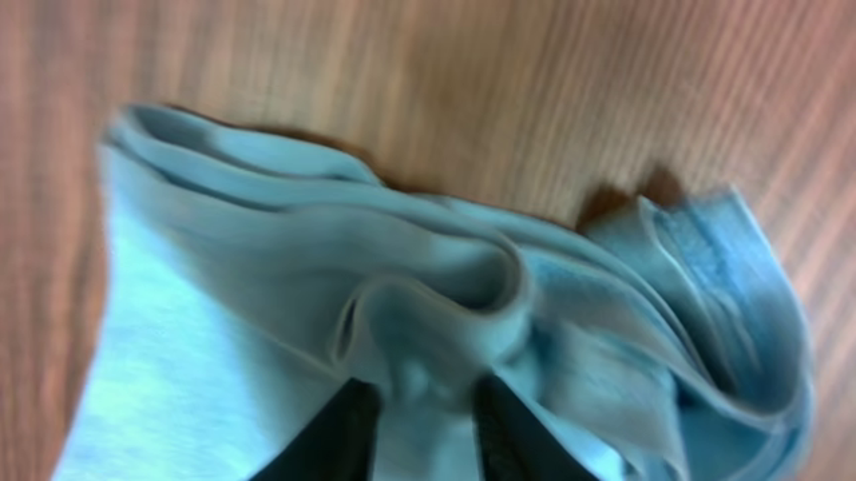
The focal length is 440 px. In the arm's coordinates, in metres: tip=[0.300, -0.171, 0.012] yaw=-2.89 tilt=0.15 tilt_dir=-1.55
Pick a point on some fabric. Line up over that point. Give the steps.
Fabric: pixel (304, 278)
Going straight down, the gripper lands at: (423, 397)
Offset right in the picture ≈ -0.026 m
Offset up in the picture ≈ 0.023 m
Picture right, in the arm's axes = (cos(yaw), sin(yaw)) = (cos(-2.89), sin(-2.89)) = (-0.969, -0.249)
Picture up, in the arm's axes = (-sin(yaw), cos(yaw)) = (0.249, -0.969)
Move = offset right * picture right + offset up * picture up = -0.026 * (-0.969, -0.249) + 0.023 * (0.249, -0.969) = (0.031, -0.016) m
Goal = tip + move = (0.300, -0.171) + (0.031, -0.016) = (0.331, -0.187) m
Length of the move = sqrt(0.031^2 + (-0.016)^2) = 0.035 m
Lined up before moving (within 0.02 m)? 0.035 >= 0.02, so no
